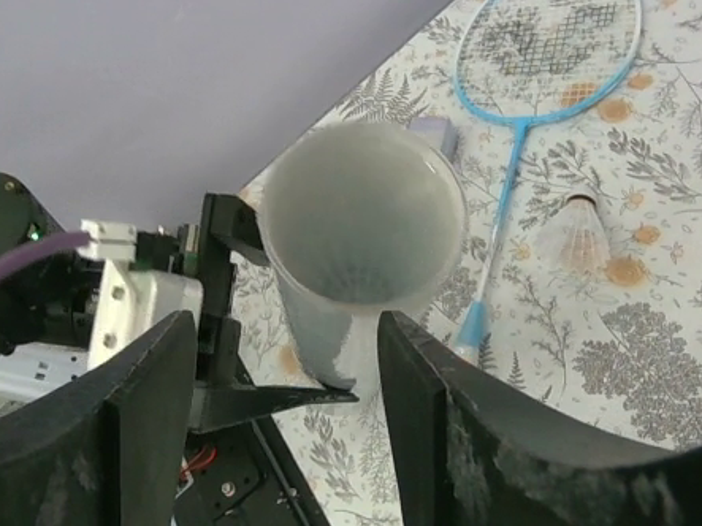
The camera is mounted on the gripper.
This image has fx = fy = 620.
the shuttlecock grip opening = 6.3 cm
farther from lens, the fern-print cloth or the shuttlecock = the shuttlecock
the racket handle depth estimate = 56.6 cm
